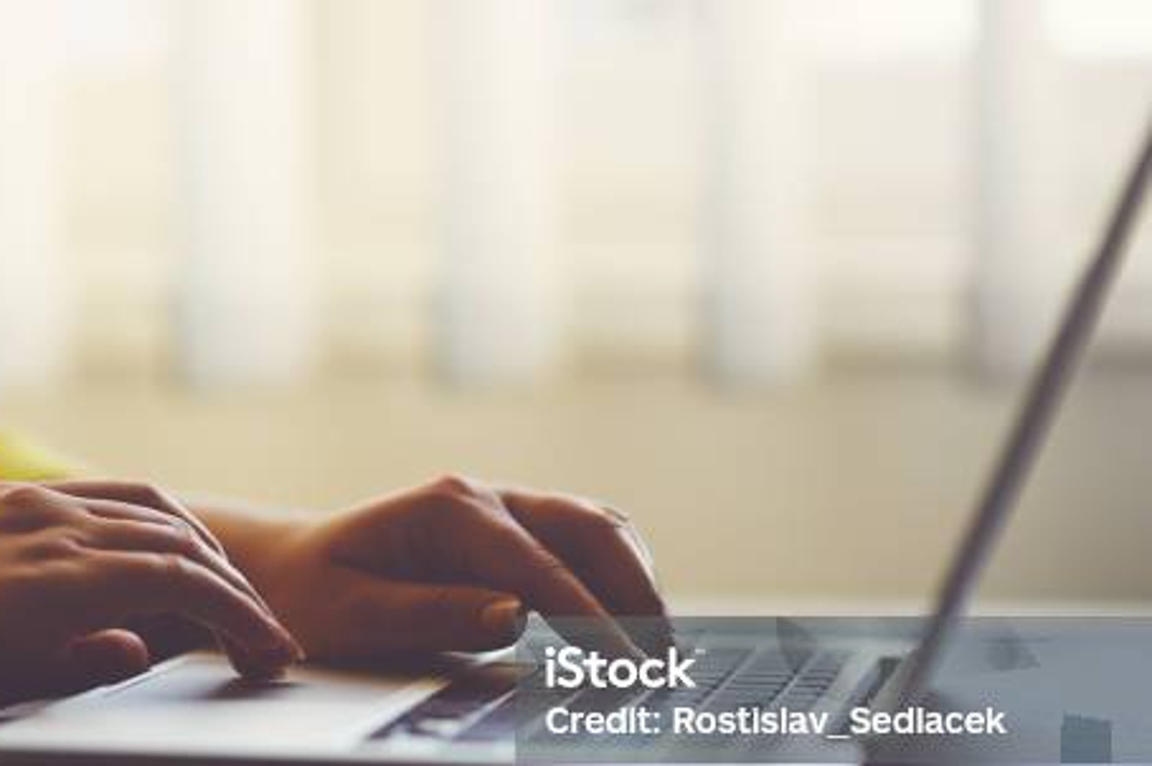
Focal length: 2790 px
(1) Report the depth value at the laptop keyboard. I need it in metres. A rough figure will do. Leave out the unit.
Solution: 0.71
